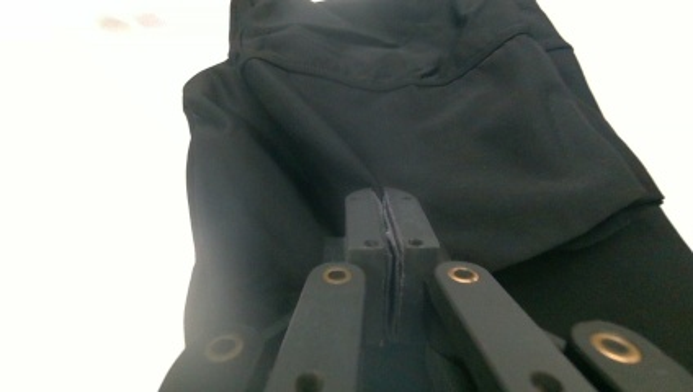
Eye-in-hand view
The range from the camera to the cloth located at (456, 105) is 19.2 cm.
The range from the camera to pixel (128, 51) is 24.3 cm.
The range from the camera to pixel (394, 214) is 10.1 cm.
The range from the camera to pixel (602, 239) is 15.4 cm.
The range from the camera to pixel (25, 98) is 22.5 cm.
